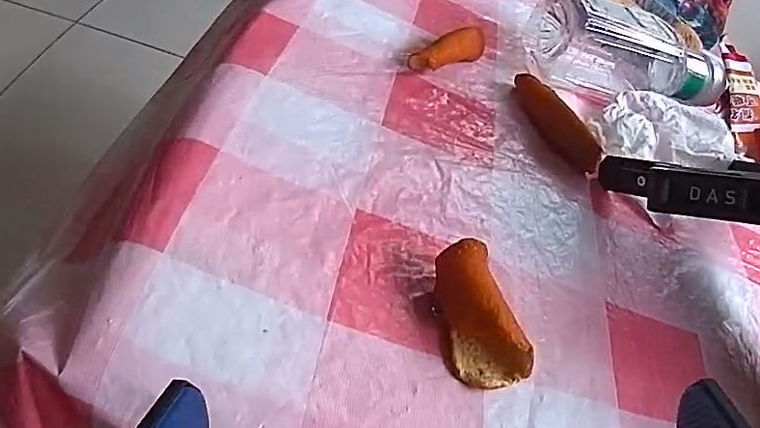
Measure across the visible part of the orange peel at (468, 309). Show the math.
Actual size ≈ 5.2 cm
Endpoints: (441, 251), (505, 388)
Size in pixels = √((505 − 441)² + (388 − 251)²) = 151 px
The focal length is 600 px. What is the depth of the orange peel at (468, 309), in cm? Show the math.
Depth = focal length × actual size / size in pixels = 600 × 5.2 / 151 = 20.7 cm
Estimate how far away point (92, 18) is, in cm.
87.4
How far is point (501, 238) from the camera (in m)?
0.247
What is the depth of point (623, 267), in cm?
27.0
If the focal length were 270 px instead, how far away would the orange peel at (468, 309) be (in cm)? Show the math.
Depth = focal length × actual size / size in pixels = 270 × 5.2 / 151 = 9.3 cm
